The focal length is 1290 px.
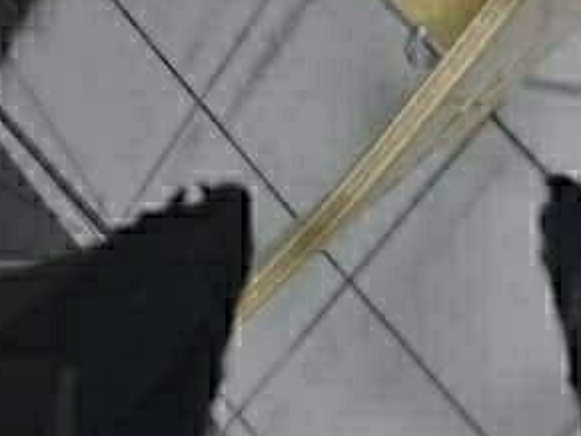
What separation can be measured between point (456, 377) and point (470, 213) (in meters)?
0.188

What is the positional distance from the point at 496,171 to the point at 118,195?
0.528 meters

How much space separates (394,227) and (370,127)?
0.108 metres

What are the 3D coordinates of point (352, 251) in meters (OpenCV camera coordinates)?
(0.067, 0.036, 1.414)

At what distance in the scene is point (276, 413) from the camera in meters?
1.545

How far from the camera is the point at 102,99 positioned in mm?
1572

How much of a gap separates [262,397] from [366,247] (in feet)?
0.856

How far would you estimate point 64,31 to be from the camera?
158.1 cm

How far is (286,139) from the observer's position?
4.647ft

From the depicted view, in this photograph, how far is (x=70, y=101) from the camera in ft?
5.279

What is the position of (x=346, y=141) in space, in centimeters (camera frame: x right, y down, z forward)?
(5.9, -8.1, 136.9)

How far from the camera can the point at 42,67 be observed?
5.328ft

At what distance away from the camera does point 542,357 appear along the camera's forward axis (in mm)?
1296

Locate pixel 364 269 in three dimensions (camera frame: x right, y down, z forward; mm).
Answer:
(80, 55, 1405)

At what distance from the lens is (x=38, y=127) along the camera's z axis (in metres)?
1.660

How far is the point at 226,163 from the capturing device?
58.30 inches

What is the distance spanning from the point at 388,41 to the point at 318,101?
0.380ft
